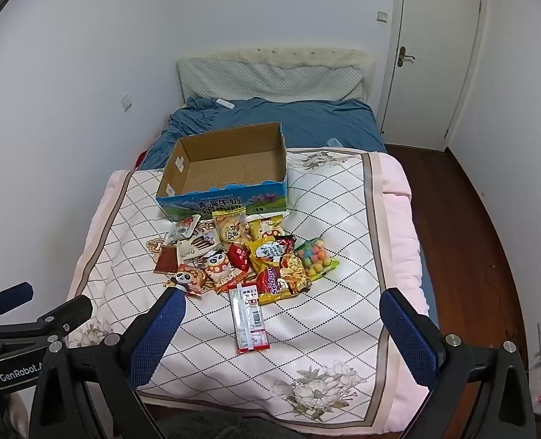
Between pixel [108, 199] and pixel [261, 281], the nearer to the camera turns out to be pixel [261, 281].
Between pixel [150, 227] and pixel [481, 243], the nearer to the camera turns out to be pixel [150, 227].
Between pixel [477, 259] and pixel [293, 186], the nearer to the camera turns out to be pixel [293, 186].
